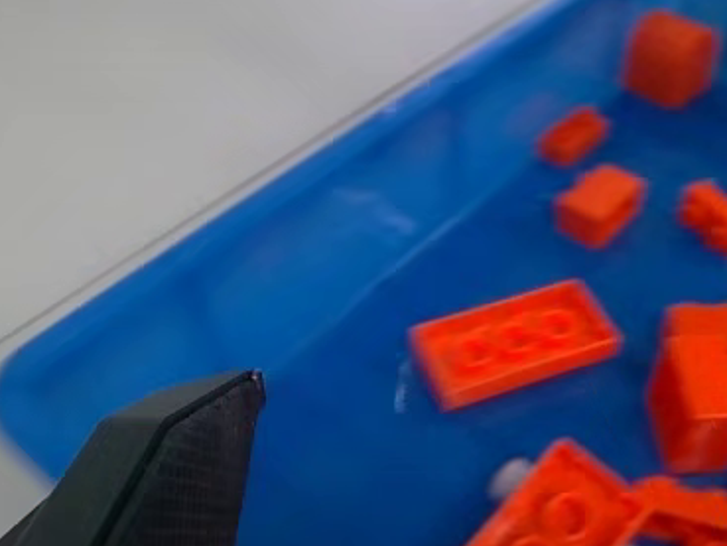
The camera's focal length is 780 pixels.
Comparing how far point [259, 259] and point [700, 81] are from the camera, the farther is point [700, 81].
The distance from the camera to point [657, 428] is 0.231 m.
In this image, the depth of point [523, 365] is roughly 0.238 m.
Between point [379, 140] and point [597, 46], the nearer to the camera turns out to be point [379, 140].
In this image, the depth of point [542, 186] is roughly 0.316 m.
